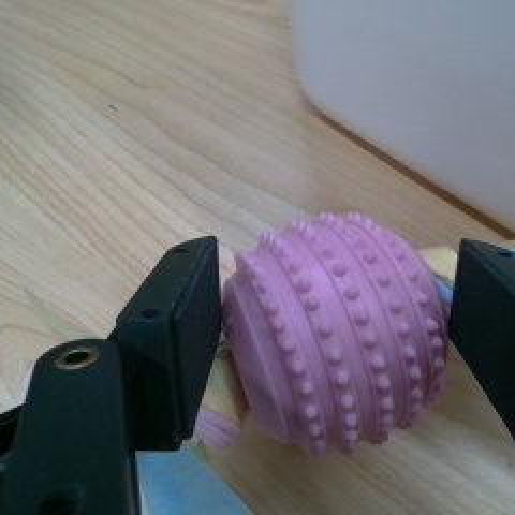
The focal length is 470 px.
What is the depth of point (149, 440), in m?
0.07
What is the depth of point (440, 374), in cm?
10.1
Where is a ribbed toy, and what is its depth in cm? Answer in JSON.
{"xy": [335, 312], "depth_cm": 9.3}
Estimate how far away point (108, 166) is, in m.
0.22
